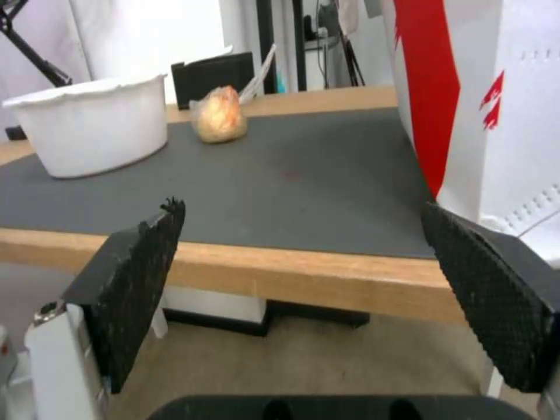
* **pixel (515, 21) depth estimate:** 15.5 cm.
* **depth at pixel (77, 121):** 39.7 cm.
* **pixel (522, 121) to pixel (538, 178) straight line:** 3.1 cm.
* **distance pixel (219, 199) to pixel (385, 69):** 283.5 cm.
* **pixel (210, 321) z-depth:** 128.9 cm.
